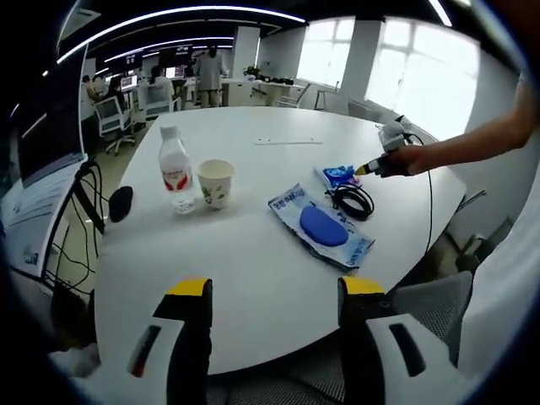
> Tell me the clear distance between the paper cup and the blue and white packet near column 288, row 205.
Roughly 3.1 inches.
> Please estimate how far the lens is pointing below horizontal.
Roughly 43 deg.
